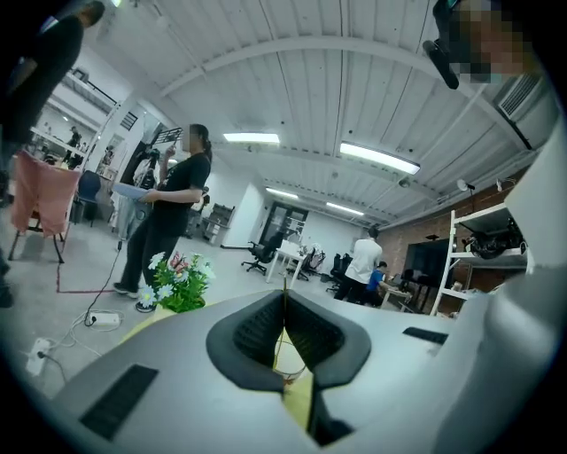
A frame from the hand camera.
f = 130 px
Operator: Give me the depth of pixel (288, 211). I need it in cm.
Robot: approximately 518.6 cm
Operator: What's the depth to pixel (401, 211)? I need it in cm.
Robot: approximately 355.1 cm
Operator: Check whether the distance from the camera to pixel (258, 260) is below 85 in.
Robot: no
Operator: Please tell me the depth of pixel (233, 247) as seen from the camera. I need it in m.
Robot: approximately 4.691 m
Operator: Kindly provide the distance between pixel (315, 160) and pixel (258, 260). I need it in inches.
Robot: approximately 108.2 in
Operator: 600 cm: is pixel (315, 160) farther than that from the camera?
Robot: no
